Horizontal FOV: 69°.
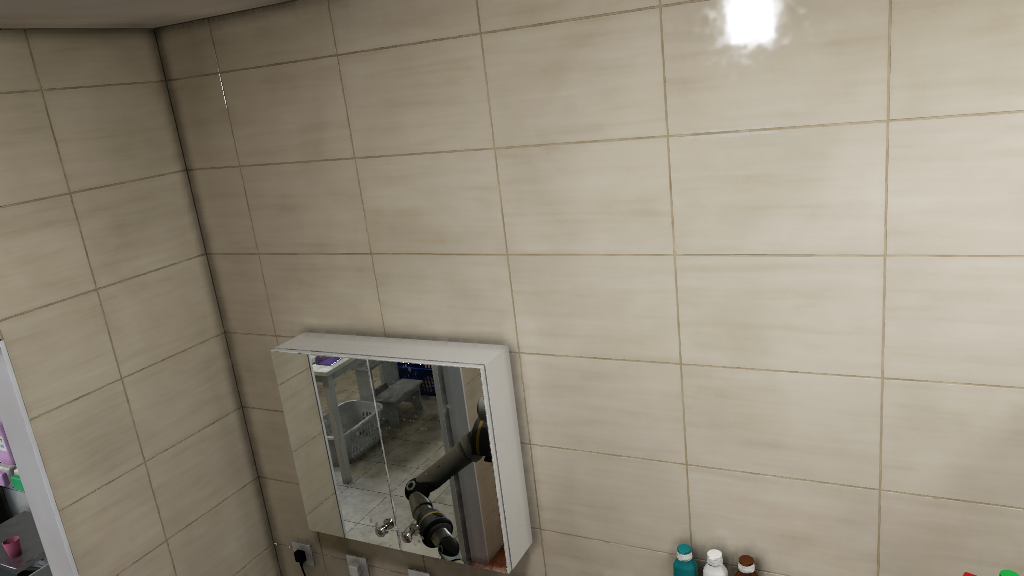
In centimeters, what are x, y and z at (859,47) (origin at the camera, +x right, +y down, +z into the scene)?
(65.6, -45.4, 141.7)

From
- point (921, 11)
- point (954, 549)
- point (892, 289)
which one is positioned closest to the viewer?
point (921, 11)

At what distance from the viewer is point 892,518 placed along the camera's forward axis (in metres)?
1.657

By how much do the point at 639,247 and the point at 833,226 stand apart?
0.415 meters

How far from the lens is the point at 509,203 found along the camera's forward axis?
184.8 centimetres

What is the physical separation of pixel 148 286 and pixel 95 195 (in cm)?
30.0

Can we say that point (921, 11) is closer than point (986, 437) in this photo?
Yes

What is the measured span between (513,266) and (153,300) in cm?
111.6

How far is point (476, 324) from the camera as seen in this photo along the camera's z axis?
2001 mm

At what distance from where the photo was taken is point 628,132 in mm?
1663

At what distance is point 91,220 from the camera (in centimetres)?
204.4

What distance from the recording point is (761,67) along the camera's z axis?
59.18 inches

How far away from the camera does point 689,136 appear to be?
1.606m

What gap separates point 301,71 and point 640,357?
45.94 inches

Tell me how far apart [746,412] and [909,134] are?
69.1cm

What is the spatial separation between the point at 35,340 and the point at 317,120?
91.5 cm

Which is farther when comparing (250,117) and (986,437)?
(250,117)

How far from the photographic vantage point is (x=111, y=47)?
6.838 feet

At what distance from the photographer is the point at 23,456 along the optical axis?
1950 millimetres

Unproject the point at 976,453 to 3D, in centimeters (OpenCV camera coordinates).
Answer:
(95.3, 33.9, 153.9)

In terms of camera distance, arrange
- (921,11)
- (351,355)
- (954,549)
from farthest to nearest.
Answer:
(351,355)
(954,549)
(921,11)

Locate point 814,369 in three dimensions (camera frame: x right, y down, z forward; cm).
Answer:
(65.9, 17.8, 163.5)
